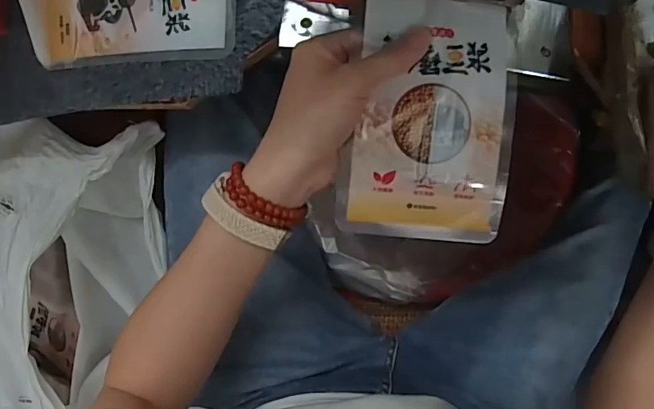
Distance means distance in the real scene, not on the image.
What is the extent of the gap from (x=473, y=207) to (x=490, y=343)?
0.213 meters

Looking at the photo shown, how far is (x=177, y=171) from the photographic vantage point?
455mm

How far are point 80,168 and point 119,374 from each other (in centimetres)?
21.6

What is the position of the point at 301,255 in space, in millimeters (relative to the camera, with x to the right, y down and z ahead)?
(-25, 49, 479)

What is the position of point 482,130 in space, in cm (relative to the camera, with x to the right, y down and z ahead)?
(9.7, -4.7, 30.1)

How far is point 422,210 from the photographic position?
318 millimetres

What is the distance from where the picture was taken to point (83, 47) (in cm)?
35.1

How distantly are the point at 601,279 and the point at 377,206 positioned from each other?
29.3cm

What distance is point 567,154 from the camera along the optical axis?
20.80 inches

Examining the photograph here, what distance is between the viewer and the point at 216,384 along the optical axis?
445mm

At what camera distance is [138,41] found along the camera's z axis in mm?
350

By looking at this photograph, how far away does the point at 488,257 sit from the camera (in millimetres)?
527

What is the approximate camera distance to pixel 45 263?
55.6 centimetres

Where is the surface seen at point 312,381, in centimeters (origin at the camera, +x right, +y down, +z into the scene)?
(-1.5, 16.6, 44.8)

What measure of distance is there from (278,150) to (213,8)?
14.0 centimetres

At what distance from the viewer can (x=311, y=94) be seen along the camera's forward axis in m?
0.280
